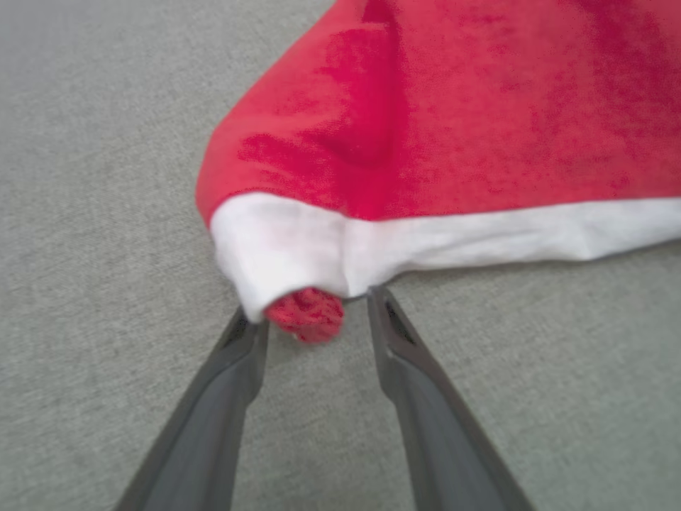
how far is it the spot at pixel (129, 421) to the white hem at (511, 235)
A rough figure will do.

approx. 0.14 m

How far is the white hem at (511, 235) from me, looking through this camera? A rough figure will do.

approx. 0.12 m

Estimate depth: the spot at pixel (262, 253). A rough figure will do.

approx. 0.09 m

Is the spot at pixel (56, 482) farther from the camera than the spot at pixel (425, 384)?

yes

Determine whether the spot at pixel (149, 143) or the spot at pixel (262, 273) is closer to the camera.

the spot at pixel (262, 273)

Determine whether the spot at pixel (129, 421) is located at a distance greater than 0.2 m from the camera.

no

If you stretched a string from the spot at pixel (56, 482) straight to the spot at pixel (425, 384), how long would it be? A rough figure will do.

approx. 0.11 m

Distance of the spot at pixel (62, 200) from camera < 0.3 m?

yes

